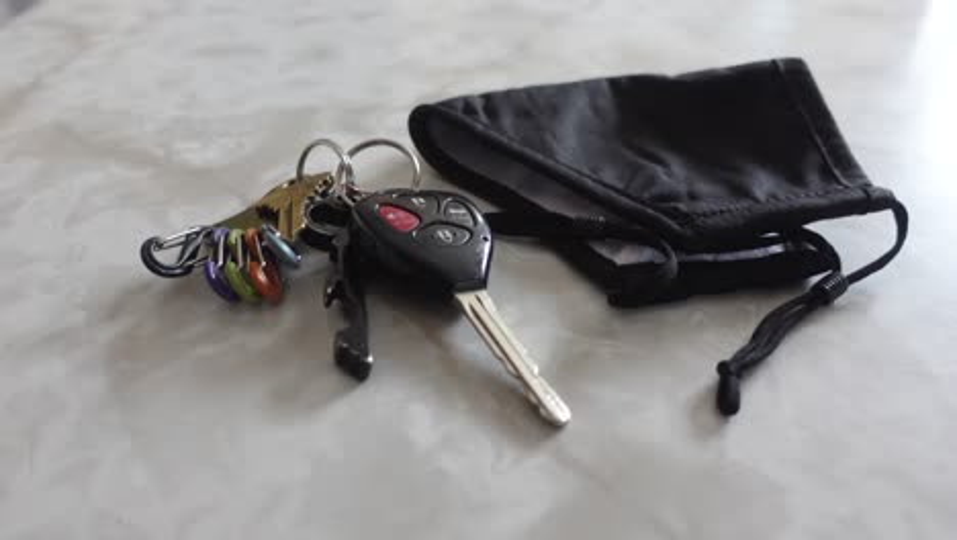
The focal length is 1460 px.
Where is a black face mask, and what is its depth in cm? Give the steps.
Pixel: (671, 183)
Endpoints: (409, 129), (904, 236)
Size in pixels = √((904 - 409)² + (236 - 129)²) = 506 px
Actual size ≈ 15.0 cm
Distance = focal length × actual size / size in pixels = 1460 × 15.0 / 506 = 43.3 cm
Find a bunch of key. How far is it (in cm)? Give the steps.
Pixel: (358, 246)
Endpoints: (146, 242), (563, 401)
Size in pixels = √((563 - 146)² + (401 - 242)²) = 446 px
Actual size ≈ 12.2 cm
Distance = focal length × actual size / size in pixels = 1460 × 12.2 / 446 = 39.9 cm
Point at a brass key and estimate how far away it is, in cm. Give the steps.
Pixel: (283, 205)
Endpoints: (217, 226), (332, 181)
Size in pixels = √((332 - 217)² + (226 - 181)²) = 123 px
Actual size ≈ 3.6 cm
Distance = focal length × actual size / size in pixels = 1460 × 3.6 / 123 = 42.7 cm
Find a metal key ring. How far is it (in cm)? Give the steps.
Pixel: (375, 144)
Endpoints: (336, 174), (418, 158)
Size in pixels = √((418 - 336)² + (174 - 158)²) = 84 px
Actual size ≈ 2.5 cm
Distance = focal length × actual size / size in pixels = 1460 × 2.5 / 84 = 43.5 cm
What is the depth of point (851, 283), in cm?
40.4
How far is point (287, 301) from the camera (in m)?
0.40
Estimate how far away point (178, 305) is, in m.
0.40
